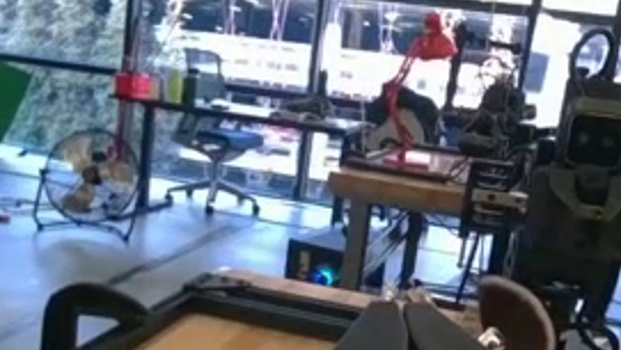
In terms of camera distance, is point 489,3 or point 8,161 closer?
point 489,3

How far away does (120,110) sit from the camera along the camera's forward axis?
15.882 ft

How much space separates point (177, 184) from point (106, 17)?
1.19 m

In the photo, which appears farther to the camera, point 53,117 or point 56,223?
point 53,117

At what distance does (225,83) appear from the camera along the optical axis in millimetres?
4799

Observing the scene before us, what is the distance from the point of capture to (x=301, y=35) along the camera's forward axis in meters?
4.70

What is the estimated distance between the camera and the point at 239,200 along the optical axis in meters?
4.90

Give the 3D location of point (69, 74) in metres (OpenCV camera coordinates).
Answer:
(-1.599, -0.666, 5.039)

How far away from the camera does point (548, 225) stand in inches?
21.26

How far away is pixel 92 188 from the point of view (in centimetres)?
450.7

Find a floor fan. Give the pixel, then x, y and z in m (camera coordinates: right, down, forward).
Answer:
(85, 170), at (-1.351, -0.023, 4.536)

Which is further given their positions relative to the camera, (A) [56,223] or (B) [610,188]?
(A) [56,223]

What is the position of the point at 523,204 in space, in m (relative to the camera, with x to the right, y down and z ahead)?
(0.166, 0.023, 0.571)

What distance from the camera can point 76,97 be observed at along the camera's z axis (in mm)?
5021

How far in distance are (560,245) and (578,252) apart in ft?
0.05

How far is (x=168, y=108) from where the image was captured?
4.74m

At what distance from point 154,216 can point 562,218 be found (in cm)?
449.0

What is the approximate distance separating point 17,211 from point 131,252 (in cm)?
93.5
